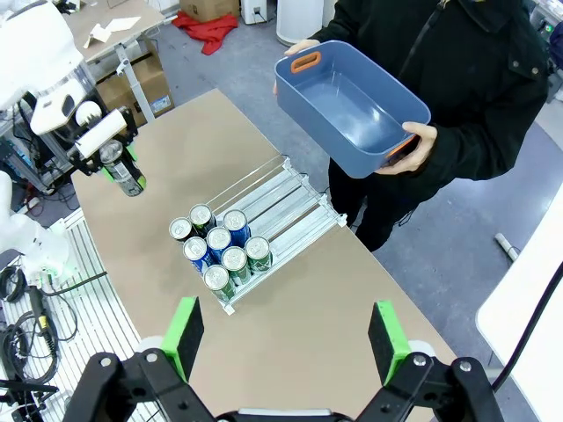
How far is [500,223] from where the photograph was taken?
180.1cm

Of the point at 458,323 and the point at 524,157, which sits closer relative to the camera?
the point at 458,323

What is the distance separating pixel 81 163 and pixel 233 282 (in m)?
0.41

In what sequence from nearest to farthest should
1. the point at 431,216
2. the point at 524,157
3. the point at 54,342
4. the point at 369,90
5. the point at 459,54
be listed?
the point at 459,54
the point at 369,90
the point at 54,342
the point at 431,216
the point at 524,157

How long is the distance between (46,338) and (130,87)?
1.50m

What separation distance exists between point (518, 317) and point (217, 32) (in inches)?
115.99

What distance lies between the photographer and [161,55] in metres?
2.45

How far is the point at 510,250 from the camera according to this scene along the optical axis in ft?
5.50

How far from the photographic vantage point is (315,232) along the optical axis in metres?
0.80

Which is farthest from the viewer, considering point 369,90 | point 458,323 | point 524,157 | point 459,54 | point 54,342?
point 524,157

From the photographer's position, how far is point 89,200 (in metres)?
0.85

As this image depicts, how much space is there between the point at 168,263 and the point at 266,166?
1.254 ft

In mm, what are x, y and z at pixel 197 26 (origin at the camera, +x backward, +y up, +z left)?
(-2541, 1834, 785)

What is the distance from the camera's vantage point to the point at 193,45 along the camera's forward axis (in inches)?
98.54

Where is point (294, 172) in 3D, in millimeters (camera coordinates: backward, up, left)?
(-879, 133, -39)

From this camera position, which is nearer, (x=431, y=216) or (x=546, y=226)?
(x=546, y=226)

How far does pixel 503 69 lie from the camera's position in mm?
446

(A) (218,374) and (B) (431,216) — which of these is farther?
(B) (431,216)

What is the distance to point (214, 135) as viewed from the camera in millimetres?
946

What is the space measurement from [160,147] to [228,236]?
1.531ft

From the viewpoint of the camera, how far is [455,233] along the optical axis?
178.3cm

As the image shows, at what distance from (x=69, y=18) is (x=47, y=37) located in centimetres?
208.4

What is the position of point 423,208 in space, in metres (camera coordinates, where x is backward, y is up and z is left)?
(-1.853, 0.072, -0.900)
